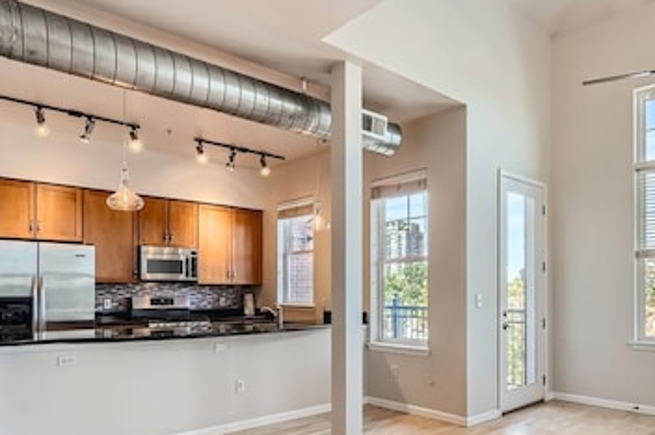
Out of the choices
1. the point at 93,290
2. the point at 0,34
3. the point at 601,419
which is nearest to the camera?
the point at 0,34

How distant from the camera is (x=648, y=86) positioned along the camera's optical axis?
534 cm

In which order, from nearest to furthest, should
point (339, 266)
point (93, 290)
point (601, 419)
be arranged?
point (339, 266), point (601, 419), point (93, 290)

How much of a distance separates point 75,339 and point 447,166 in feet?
11.8

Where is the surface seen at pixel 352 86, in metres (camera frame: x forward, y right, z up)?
(4.14, 0.20, 0.98)

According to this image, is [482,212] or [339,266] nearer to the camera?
[339,266]

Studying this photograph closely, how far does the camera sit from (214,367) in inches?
171

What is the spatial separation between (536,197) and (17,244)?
5.50 m

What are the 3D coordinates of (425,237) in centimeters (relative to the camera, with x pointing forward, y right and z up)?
(525, 102, -23)

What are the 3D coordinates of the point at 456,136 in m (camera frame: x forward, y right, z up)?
(5.03, 1.25, 0.74)

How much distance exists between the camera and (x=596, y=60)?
19.0 ft

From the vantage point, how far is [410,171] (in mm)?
5412

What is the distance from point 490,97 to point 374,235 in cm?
184

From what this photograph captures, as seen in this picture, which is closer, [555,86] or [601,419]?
[601,419]

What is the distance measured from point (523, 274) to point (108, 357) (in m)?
4.18

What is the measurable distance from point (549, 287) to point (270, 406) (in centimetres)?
345

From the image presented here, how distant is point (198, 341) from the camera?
14.1ft

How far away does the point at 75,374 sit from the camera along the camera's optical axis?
3.64m

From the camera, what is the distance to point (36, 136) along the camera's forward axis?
19.0 feet

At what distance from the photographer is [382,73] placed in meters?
4.36

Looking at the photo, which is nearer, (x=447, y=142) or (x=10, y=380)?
(x=10, y=380)

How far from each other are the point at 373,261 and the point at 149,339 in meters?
2.68

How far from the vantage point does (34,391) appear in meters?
3.45
